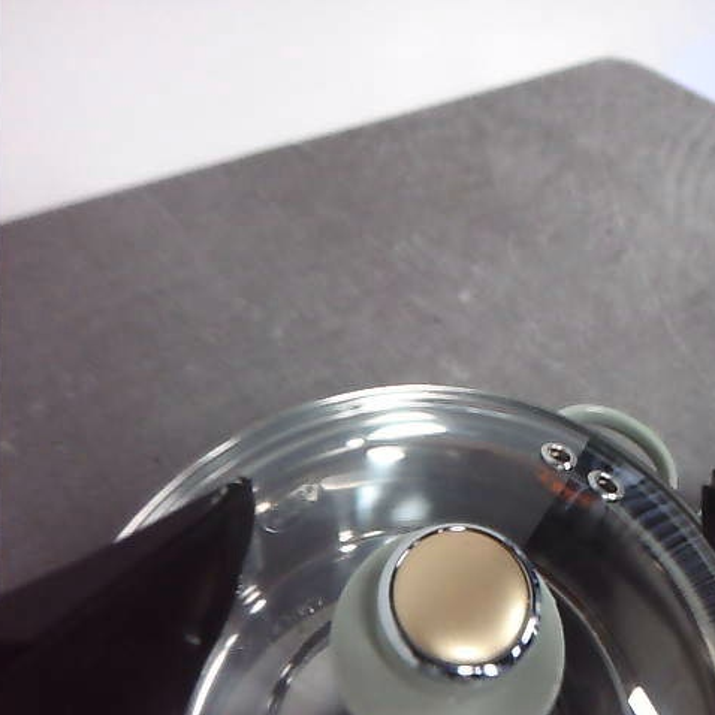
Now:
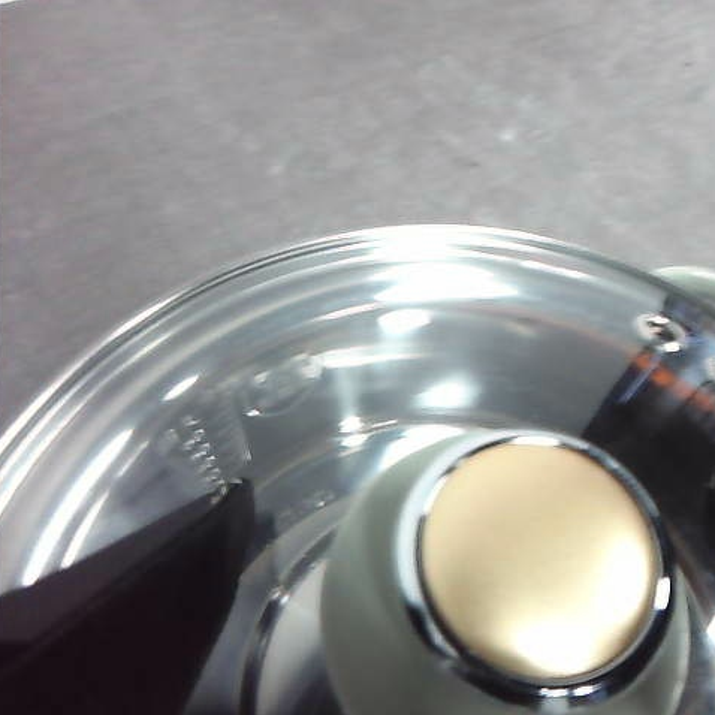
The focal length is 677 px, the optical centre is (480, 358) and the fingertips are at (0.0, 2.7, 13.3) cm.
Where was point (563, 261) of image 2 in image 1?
[495, 406]
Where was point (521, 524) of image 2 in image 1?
[450, 577]
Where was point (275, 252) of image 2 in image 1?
[290, 411]
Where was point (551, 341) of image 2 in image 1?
[487, 465]
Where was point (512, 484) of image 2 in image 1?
[445, 554]
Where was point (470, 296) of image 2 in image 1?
[430, 435]
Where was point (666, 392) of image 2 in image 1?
[564, 499]
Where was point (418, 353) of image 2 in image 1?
[392, 478]
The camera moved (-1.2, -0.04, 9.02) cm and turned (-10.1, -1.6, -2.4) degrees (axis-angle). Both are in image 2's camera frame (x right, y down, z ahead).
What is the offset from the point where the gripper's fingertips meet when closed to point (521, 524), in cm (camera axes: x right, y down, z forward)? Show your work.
In image 1: (450, 577)
Lens distortion: small
Without the rotation = (450, 577) rotated by (10.1, 1.6, 2.4) degrees = (463, 450)
Shift in y = 450 - 524 = -74 px
Pixels from centre = 450 - 358 = 92 px
Depth = (focal length × move down - pixels from centre × move ahead) / shift = (677 × (-0.04) - 92 × 9.02) / (-74) = (-27.08 - 829.84) / (-74) = -856.92 / (-74) = 11.6 cm
Right of the camera = (x - centre x) × depth / focal length = (521 - 480) × 11.6 / 677 = 0.7 cm
Down from the camera = (y - centre y) × depth / focal length = (524 - 358) × 11.6 / 677 = 2.8 cm
Offset = (right, down, depth) - fingertips = (0.7, 2.8, 11.6) - (0.0, 2.7, 13.3) = (0.7, 0.1, -1.7) cm
Between the fingers? yes
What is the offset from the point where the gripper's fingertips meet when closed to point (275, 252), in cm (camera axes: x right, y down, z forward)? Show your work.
In image 1: (290, 411)
Lens distortion: small
Without the rotation = (290, 411) rotated by (10.1, 1.6, 2.4) degrees = (310, 284)
Shift in x = 310 - 275 = 35 px
Pixels from centre = 310 - 480 = -170 px
Depth = (focal length × move right - pixels from centre × move ahead) / shift = (677 × (-1.2) - (-170) × 9.02) / 35 = (-812.4 - (-1533.4)) / 35 = 721 / 35 = 20.6 cm
Right of the camera = (x - centre x) × depth / focal length = (275 - 480) × 20.6 / 677 = -6.2 cm
Down from the camera = (y - centre y) × depth / focal length = (252 - 358) × 20.6 / 677 = -3.2 cm
Offset = (right, down, depth) - fingertips = (-6.2, -3.2, 20.6) - (0.0, 2.7, 13.3) = (-6.2, -5.9, 7.3) cm
Between the fingers? no
